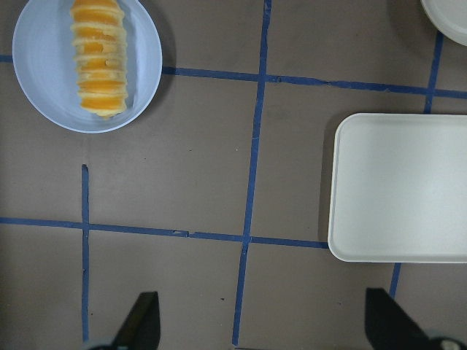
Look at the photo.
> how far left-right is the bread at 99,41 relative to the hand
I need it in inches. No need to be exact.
7 to the left
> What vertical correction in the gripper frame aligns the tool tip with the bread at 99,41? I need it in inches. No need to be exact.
8 up
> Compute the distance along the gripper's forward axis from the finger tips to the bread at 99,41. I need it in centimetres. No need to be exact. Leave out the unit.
28
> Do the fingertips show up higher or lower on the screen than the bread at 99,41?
lower
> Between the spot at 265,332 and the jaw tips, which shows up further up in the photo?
the jaw tips
